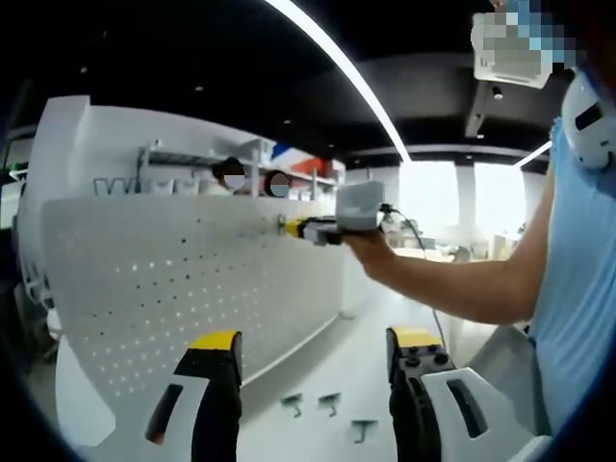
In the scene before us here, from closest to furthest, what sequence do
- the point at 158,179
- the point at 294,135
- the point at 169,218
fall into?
the point at 169,218 < the point at 158,179 < the point at 294,135

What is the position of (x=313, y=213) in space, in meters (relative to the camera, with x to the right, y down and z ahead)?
(0.004, -0.055, 0.497)

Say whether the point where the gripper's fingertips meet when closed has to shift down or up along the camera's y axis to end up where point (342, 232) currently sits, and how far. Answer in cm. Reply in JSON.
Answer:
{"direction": "up", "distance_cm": 5.6}

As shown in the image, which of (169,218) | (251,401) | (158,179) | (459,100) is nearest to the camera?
(169,218)

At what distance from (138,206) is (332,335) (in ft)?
1.814

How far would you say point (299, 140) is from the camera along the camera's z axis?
4.019 m

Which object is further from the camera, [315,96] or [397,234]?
[397,234]

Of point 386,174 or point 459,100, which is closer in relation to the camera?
point 459,100

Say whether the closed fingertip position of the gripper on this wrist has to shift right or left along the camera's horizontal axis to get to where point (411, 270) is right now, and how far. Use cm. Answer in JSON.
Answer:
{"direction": "right", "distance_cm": 14.5}

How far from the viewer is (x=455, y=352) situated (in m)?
0.368

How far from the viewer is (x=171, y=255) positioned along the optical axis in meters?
0.228

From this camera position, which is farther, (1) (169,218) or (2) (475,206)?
(2) (475,206)

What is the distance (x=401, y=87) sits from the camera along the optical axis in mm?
2217

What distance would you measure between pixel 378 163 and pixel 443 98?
3.091 meters

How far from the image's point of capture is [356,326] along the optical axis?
1.912 ft

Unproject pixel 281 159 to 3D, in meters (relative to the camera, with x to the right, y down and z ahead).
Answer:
(-0.594, -1.507, 3.825)

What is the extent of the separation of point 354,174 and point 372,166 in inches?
21.73

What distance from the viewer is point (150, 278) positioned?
7.91 inches

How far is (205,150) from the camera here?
97.42 inches

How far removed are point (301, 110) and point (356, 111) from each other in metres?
0.944

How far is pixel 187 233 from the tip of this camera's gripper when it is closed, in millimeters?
216

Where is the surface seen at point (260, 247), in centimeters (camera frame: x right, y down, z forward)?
(-9.3, 2.2, 36.5)

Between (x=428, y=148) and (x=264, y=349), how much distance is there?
5711mm

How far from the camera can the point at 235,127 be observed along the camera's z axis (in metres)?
2.838

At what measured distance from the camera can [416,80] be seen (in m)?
1.977

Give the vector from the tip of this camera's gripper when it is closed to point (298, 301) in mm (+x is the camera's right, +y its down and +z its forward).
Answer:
(-28, 106, 347)

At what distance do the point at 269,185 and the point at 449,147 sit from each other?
4.865 meters
